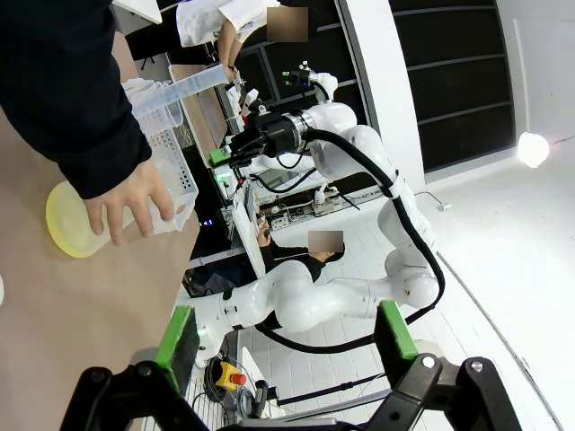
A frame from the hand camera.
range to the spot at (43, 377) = 0.232 m
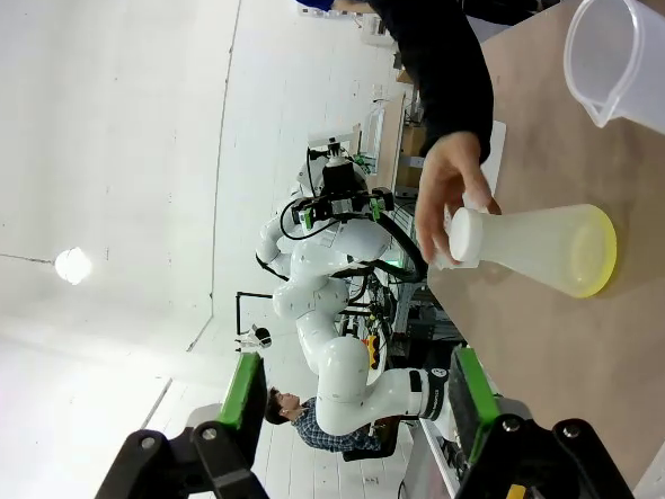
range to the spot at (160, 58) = 3.620 m
